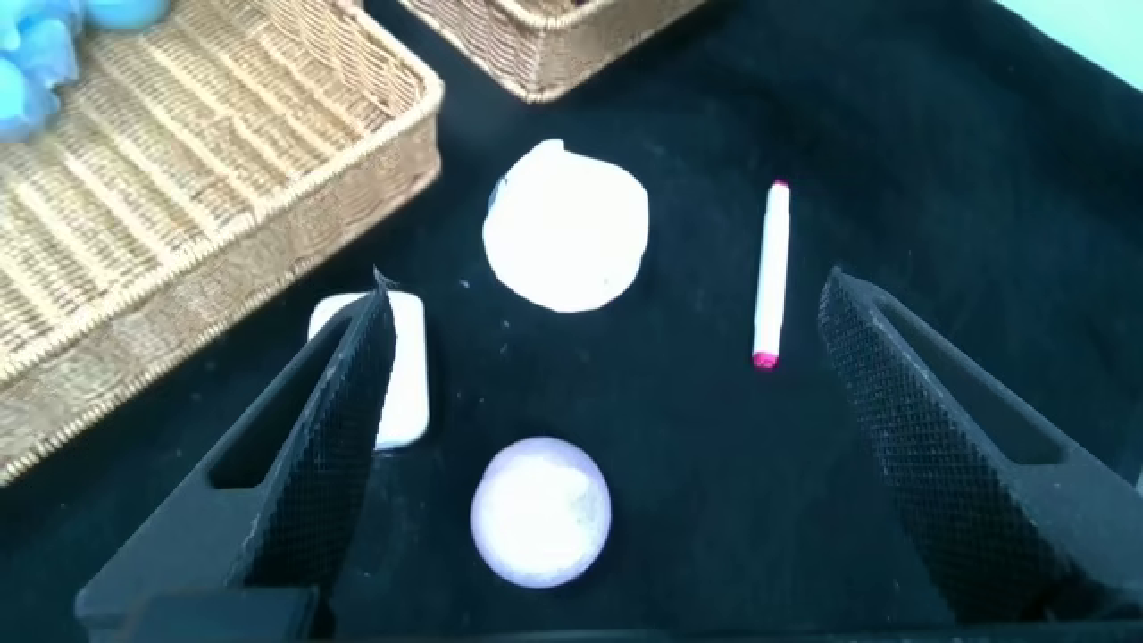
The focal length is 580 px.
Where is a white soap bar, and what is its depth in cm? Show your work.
Location: (568, 220)
Edge pixels: (491, 196), (639, 263)
Size in the image = sqrt((639 - 491)^2 + (263 - 196)^2) = 162 px
Physical size: about 10.0 cm
Depth = focal length * physical size / size in the image = 580 * 10.0 / 162 = 35.8 cm
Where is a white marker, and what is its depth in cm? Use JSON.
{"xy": [775, 225], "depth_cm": 41.0}
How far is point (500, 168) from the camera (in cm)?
40.5
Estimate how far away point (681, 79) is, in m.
0.484
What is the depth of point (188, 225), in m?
0.337
